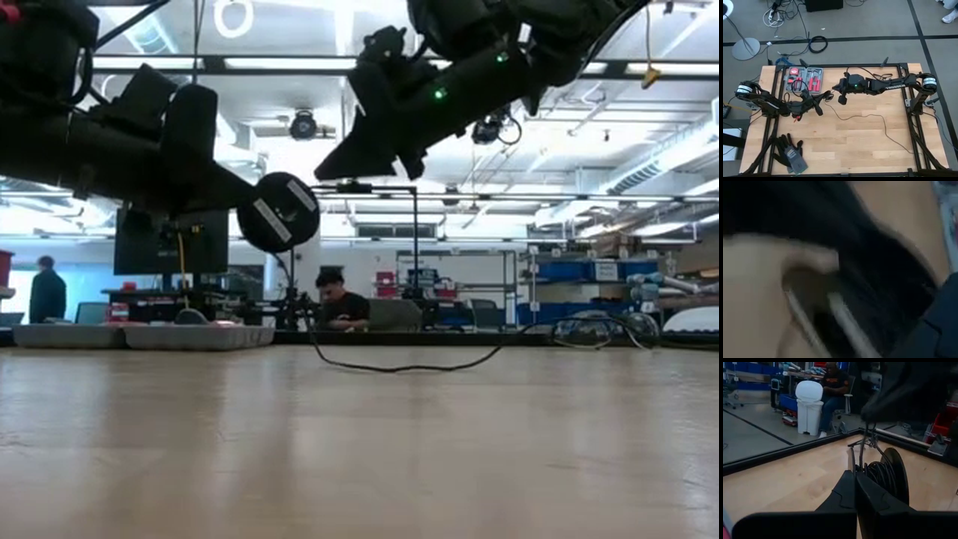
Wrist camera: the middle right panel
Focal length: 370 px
How far is the point at (865, 188) from me, looking through this camera? Roughly is fine. -> Maybe 41 centimeters.
Measure the point at (728, 317) to the point at (766, 341), straight line. Roughly is fine. -> About 4 centimeters, straight-line.
Which one is closer up, the point at (738, 311) or the point at (760, 231)? -> It looks like the point at (760, 231) is nearer.
From the point at (936, 214), how far is the point at (738, 311)? Roughly is fine. -> Around 20 centimeters.
Give me the depth of the point at (936, 214). Roughly is fine. -> Approximately 37 centimeters.
Give the depth of the point at (766, 341) relative to the camera. Roughly is fine. -> 31 centimeters or so.
Would you say the point at (787, 269) lies more than 30 centimeters from where the camera is? -> Yes.
What is the distance between the camera and the point at (728, 317)? Roughly is fine. -> 33 centimeters.
